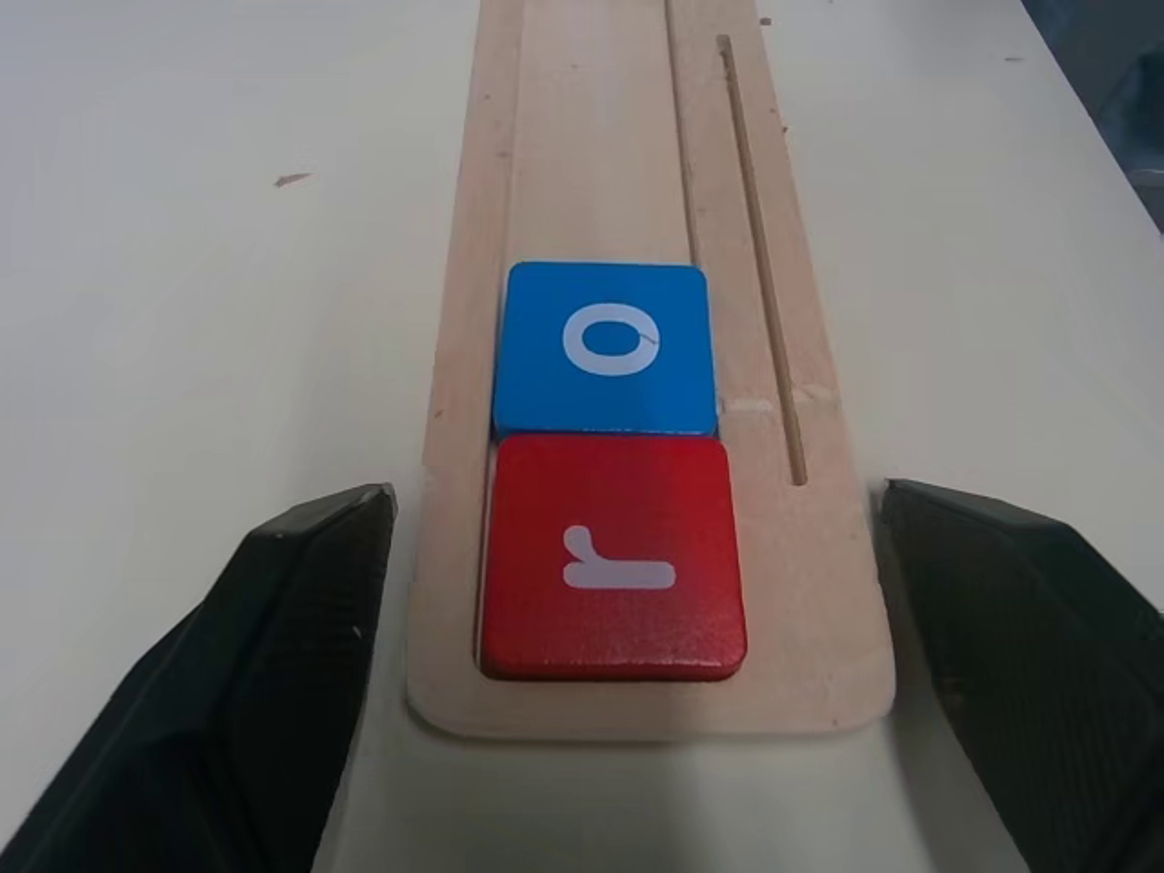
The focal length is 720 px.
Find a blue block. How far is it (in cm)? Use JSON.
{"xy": [604, 341], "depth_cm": 9.6}
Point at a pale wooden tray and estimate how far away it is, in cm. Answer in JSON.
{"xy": [624, 135], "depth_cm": 13.0}
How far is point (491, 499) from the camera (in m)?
0.088
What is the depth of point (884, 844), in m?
0.077
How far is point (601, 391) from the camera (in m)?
0.092
